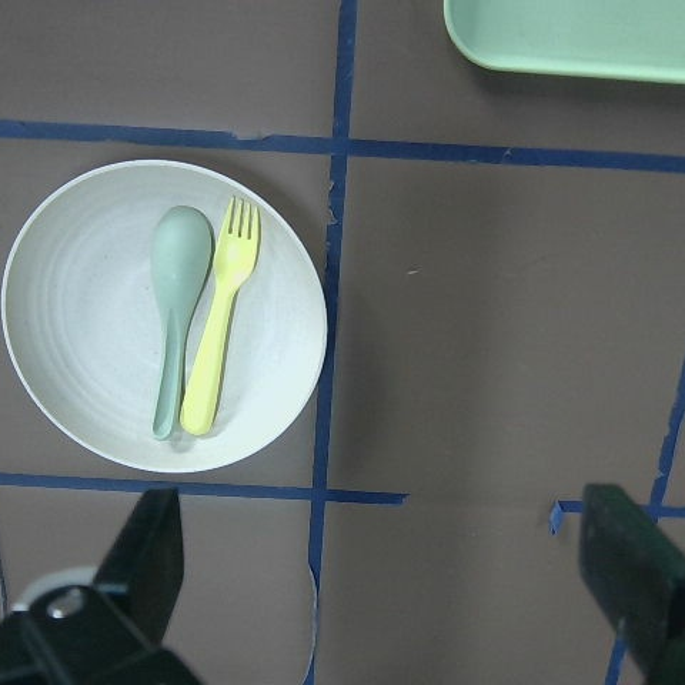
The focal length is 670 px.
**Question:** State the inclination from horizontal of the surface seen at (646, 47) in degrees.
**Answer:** 0°

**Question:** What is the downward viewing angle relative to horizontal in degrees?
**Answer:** 71°

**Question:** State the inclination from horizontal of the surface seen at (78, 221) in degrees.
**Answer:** 35°

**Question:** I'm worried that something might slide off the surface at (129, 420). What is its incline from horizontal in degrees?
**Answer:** 25°

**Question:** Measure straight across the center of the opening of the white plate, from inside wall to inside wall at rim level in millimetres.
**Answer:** 184 mm

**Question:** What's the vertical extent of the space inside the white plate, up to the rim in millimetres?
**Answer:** 26 mm

